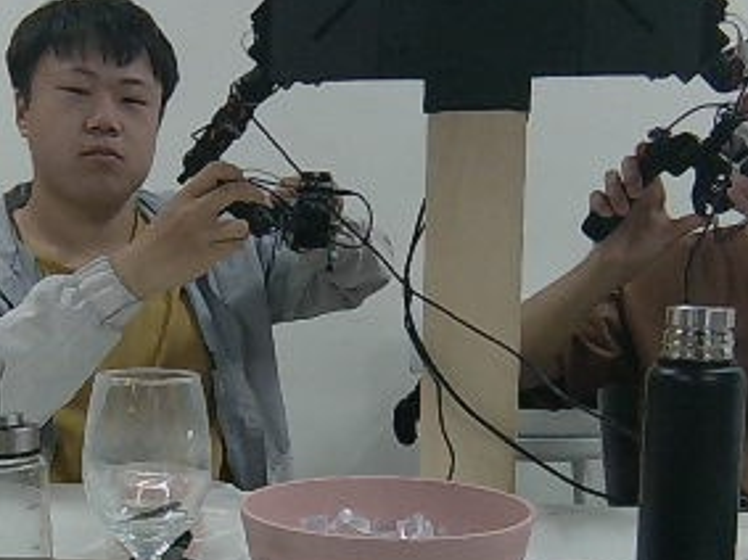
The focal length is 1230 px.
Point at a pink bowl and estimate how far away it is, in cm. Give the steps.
Pixel: (453, 553)
Edges: (243, 520), (528, 535)
Size in the image = sqrt((528 - 243)**2 + (535 - 520)**2) = 285 px
True size ~ 17.8 cm
Distance from the camera = focal length * true size / size in the image = 1230 * 17.8 / 285 = 76.8 cm
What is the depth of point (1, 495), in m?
0.709
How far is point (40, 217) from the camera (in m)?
1.483
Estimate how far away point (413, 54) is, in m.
1.164
